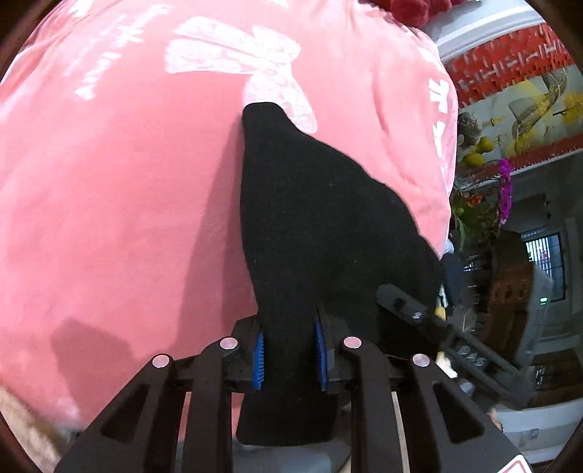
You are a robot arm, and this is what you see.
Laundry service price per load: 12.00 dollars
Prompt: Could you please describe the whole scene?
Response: A piece of black cloth lies bunched up on a large pink fabric with white shapes on it, with the dark gripper at the bottom of the view reaching over it. Part of something dark red and fuzzy shows at the top edge. On the right, the background is cluttered, with patterned red and yellowish material and some purple and green plant-like shapes.

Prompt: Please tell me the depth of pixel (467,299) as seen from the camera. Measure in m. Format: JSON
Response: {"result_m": 2.476}

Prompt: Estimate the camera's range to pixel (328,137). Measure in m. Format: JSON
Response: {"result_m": 0.300}

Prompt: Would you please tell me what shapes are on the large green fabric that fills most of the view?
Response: The fabric is pink, not green; its shapes are white.

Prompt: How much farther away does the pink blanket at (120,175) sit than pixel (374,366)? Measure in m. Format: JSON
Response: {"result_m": 0.081}

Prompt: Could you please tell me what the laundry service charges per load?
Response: The laundry service charges 12.00 dollars per load.

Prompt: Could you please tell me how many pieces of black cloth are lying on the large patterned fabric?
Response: There is one piece of black cloth.

